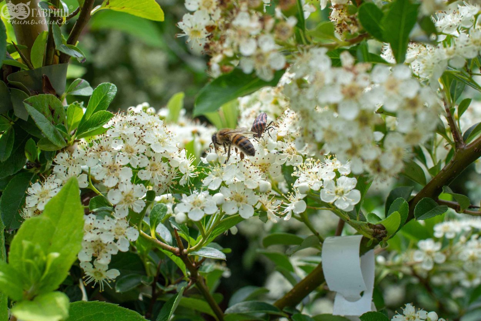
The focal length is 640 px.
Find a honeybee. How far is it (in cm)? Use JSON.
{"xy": [234, 140], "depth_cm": 20.8}
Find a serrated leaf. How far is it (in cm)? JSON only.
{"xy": [230, 89], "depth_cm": 16.7}
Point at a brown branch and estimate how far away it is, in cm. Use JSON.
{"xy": [453, 128], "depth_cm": 19.4}
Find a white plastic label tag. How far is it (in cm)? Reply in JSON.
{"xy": [348, 275], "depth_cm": 19.8}
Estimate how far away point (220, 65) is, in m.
0.170
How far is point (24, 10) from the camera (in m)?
0.203
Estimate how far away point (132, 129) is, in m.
0.194
